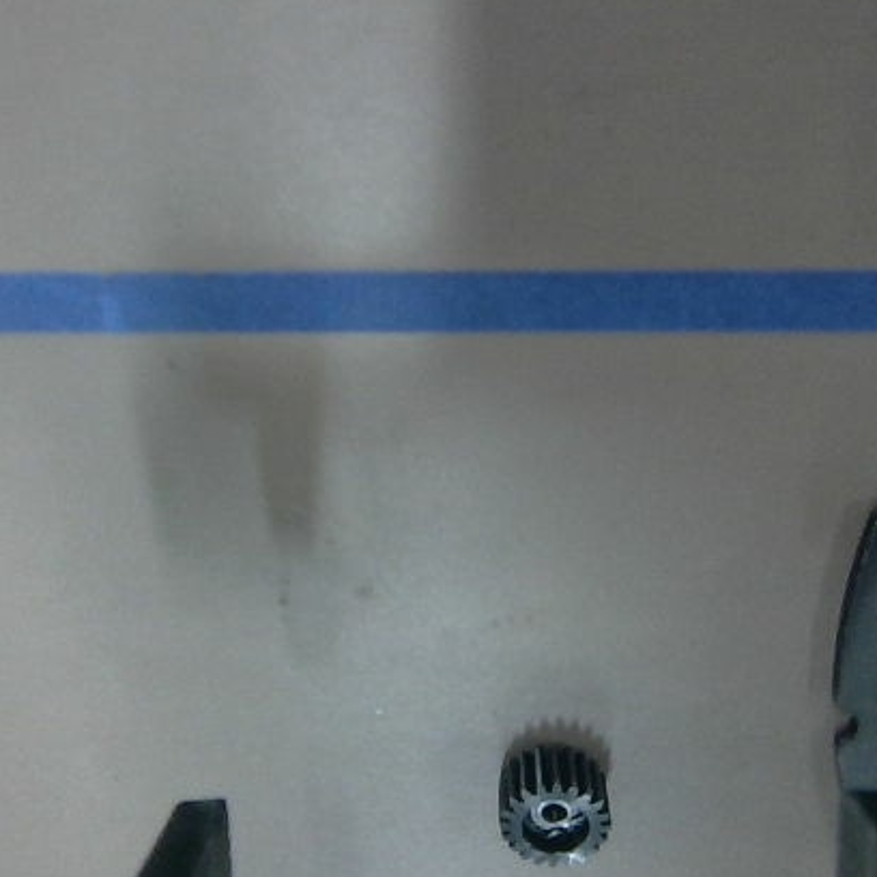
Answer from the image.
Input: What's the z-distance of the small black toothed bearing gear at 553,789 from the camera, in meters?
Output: 0.191 m
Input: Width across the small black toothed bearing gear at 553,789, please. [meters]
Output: 0.021 m
